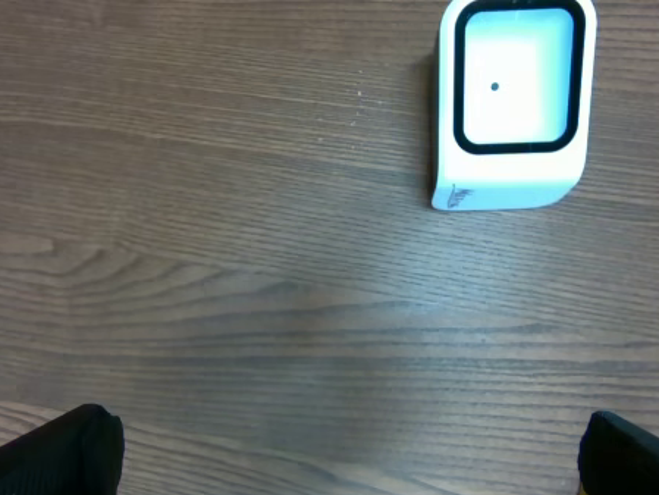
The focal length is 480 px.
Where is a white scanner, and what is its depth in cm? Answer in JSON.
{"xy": [515, 44], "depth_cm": 26.6}
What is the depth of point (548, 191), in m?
0.303
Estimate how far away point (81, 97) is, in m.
0.364
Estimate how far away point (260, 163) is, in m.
0.354
